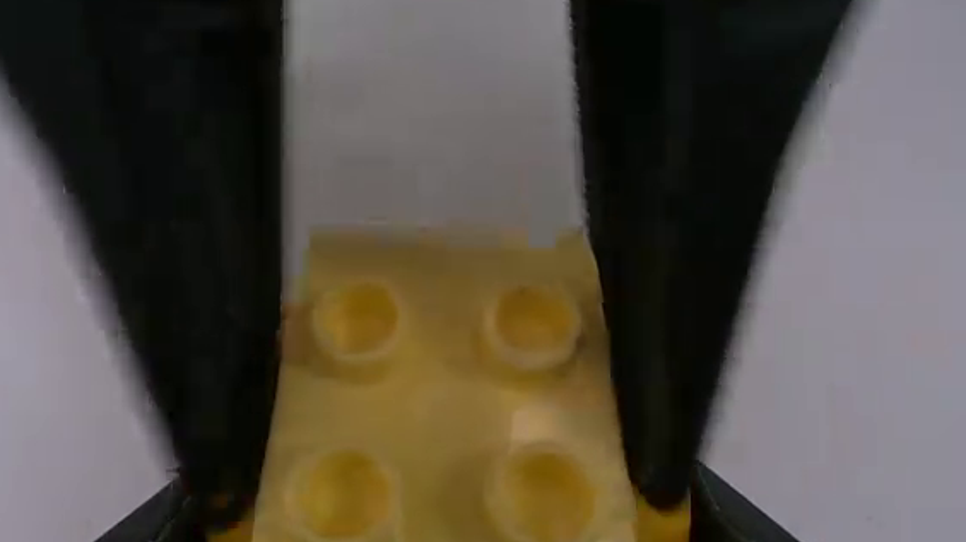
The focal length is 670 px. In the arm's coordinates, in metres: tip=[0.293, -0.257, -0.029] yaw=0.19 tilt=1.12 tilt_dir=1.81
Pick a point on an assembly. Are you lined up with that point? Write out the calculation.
Assembly: at (448, 411)
Where the gripper would land if it went straight down: (436, 496)
Error right in the image ≈ 0.004 m
Error up in the image ≈ -0.004 m
Image right, in the arm's axes = (cos(yaw), sin(yaw)) = (cos(0.19), sin(0.19)) = (0.982, 0.189)
Image up, in the arm's axes = (-sin(yaw), cos(yaw)) = (-0.189, 0.982)
Move = error right × image right + error up × image up = 0.004 × (0.982, 0.189) + (-0.004) × (-0.189, 0.982) = (0.005, -0.003) m
Goal = tip + move = (0.293, -0.257) + (0.005, -0.003) = (0.298, -0.260) m
Distance to move = √(0.005² + (-0.003)²) = 0.006 m
Lined up (within 0.02 m)? 0.006 < 0.02, so yes
